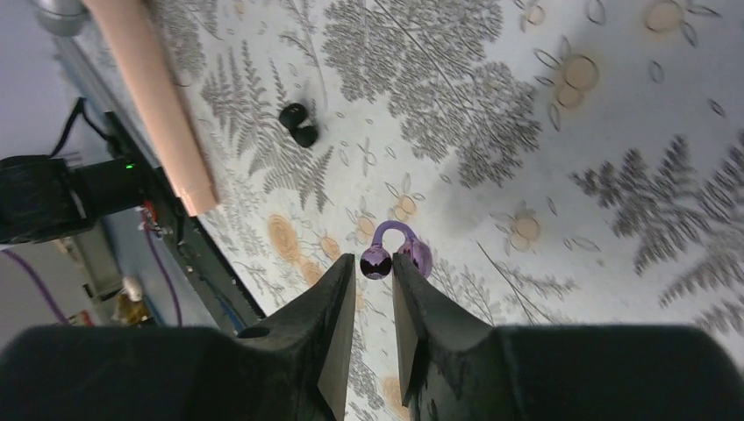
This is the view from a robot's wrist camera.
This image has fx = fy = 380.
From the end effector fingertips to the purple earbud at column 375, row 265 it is 0.003 meters.
